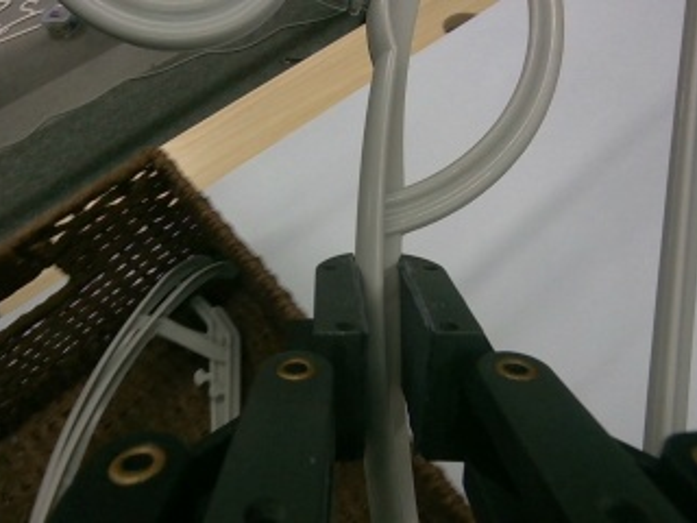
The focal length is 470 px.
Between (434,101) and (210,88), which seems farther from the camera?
(210,88)

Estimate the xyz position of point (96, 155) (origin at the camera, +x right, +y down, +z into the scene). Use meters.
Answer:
(-0.761, -0.319, 1.404)

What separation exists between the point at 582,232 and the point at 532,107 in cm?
30.3

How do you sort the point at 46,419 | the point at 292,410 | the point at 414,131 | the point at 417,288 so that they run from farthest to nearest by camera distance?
the point at 414,131 > the point at 46,419 > the point at 417,288 > the point at 292,410

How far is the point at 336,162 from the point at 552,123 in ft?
0.625

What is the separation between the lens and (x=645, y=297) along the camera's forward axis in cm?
33.2

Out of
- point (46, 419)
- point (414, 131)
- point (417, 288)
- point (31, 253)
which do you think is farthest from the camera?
point (414, 131)

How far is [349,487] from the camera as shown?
0.287 m

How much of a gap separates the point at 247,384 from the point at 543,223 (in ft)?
0.826

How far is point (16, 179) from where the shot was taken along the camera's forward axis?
139.3cm

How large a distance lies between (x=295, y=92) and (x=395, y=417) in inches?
17.75

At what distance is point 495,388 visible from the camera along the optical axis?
64 millimetres

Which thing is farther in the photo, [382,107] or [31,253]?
[31,253]

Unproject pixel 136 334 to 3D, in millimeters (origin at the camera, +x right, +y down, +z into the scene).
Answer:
(-149, 51, 327)

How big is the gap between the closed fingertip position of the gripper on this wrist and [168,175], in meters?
0.212

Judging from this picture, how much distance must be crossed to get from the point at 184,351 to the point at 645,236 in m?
0.351

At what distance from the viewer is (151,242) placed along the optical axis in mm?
311

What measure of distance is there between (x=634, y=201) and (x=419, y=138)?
0.178 meters

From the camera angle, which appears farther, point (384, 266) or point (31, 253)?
point (31, 253)

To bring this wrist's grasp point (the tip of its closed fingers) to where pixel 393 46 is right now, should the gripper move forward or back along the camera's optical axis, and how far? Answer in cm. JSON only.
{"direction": "back", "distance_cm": 1.8}

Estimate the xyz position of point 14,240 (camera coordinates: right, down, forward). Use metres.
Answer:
(-0.184, -0.011, 0.253)

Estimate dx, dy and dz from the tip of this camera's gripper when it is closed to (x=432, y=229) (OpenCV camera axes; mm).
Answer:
(59, -32, 259)

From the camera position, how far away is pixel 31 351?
29.6 centimetres

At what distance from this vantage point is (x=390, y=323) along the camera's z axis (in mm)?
91

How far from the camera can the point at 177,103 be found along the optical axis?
4.845 ft

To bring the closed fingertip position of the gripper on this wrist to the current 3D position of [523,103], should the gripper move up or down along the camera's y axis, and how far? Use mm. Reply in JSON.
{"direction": "up", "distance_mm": 39}

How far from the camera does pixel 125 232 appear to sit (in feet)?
0.957
